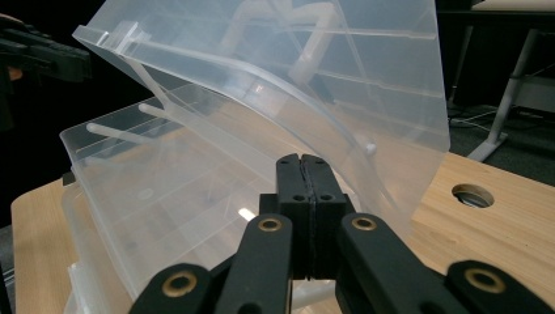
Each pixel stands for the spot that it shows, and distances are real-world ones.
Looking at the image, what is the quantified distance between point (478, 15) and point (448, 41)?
1.05m

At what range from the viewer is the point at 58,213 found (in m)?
0.46

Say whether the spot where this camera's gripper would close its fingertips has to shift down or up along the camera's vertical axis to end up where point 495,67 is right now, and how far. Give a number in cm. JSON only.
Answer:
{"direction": "up", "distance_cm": 53.8}

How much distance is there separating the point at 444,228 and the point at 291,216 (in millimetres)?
346

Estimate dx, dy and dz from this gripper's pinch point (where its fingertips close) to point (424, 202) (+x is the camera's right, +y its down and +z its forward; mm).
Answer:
(194, 55, 276)

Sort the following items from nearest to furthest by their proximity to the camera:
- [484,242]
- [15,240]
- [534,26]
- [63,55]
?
[63,55] < [484,242] < [15,240] < [534,26]

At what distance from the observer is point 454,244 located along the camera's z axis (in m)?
0.33

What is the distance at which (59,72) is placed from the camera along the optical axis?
0.24 m

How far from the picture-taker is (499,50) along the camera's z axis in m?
1.62

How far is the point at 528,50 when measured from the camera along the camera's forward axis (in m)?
1.25

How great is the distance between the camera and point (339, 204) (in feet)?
0.25

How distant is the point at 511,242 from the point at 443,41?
1.89 m

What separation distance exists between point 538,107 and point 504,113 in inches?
5.05

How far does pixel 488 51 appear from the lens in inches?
65.28

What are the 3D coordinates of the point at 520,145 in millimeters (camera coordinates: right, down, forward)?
(1293, -60, 1501)

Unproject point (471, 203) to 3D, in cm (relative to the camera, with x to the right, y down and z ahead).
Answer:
(26.4, 6.3, 38.3)

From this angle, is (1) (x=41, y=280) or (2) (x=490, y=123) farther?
(2) (x=490, y=123)

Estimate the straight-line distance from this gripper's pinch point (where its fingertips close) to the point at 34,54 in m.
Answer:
0.26

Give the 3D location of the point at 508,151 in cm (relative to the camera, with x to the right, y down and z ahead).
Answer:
(121.3, -3.2, 147.9)

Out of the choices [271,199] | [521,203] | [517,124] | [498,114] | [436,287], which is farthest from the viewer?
[517,124]

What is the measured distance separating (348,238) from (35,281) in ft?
1.46

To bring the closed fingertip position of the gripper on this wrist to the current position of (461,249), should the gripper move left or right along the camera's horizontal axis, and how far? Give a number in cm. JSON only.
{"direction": "right", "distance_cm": 20.2}

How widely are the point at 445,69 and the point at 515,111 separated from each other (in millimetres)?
477

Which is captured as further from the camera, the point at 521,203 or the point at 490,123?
the point at 490,123

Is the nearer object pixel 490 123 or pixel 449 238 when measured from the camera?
pixel 449 238

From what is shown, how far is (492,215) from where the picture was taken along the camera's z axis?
0.36 meters

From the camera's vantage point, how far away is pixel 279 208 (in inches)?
3.11
